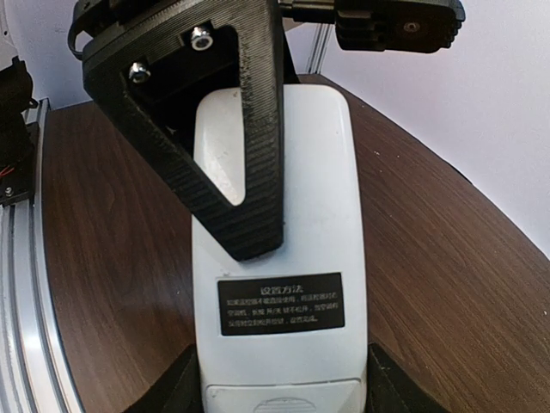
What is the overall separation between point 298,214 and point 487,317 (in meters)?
0.36

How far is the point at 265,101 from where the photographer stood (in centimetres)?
7.4

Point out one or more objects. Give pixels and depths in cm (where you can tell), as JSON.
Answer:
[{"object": "white remote control", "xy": [318, 215], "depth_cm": 8.7}, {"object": "ribbed metal rail", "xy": [26, 284]}, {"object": "closed battery cover", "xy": [284, 397], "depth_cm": 7.5}]

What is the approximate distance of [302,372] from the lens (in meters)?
0.08

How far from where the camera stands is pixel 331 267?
8.4 cm

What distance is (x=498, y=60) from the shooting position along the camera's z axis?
1.355 ft

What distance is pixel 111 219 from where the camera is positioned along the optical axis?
29.0cm

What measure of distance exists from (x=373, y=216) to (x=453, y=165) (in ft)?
1.09

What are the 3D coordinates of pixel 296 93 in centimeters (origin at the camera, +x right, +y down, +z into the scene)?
(0.6, -3.8, 9.5)

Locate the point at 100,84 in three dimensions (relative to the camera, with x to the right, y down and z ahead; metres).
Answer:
(-0.056, -0.037, 0.073)

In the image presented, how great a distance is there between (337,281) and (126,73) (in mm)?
89

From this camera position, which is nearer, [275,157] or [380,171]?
[275,157]

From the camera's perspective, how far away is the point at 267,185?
0.254 feet

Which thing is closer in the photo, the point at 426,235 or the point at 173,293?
the point at 173,293

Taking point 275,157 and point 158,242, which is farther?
point 158,242

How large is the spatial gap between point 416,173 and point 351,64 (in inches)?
15.56

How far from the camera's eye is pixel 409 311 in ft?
0.92

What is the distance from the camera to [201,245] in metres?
0.09
